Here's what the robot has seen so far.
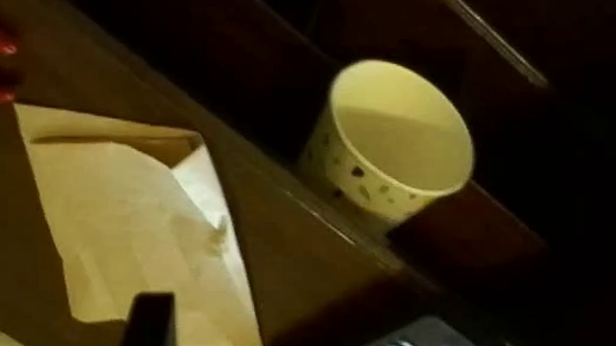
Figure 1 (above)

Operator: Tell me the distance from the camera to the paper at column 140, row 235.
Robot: 47 cm
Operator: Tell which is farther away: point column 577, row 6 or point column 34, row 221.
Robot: point column 577, row 6
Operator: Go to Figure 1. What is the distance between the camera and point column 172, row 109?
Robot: 40 cm
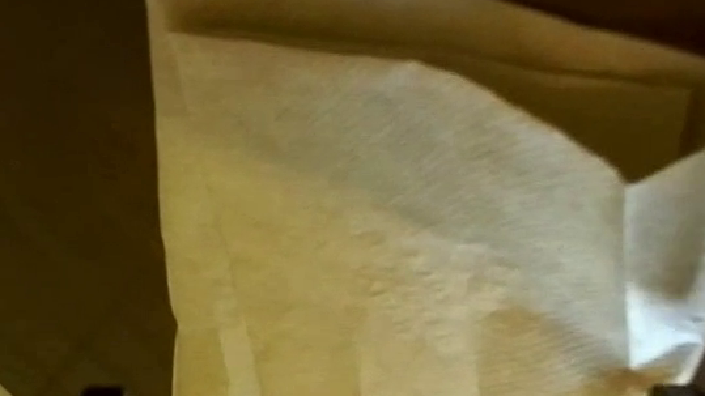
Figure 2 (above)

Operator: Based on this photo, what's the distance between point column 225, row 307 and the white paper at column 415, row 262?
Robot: 6 cm
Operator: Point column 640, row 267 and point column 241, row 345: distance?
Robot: 11 cm
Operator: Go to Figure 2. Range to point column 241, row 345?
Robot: 23 cm
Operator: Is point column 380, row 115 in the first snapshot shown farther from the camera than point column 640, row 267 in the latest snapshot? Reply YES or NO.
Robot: YES
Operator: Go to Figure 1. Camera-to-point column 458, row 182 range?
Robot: 47 cm
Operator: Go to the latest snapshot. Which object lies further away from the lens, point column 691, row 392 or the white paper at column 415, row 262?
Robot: the white paper at column 415, row 262
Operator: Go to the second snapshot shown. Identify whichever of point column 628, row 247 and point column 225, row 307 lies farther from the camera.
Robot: point column 225, row 307
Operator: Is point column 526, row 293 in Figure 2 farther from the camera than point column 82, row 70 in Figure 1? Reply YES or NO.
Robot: NO
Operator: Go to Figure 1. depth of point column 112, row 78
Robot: 40 cm
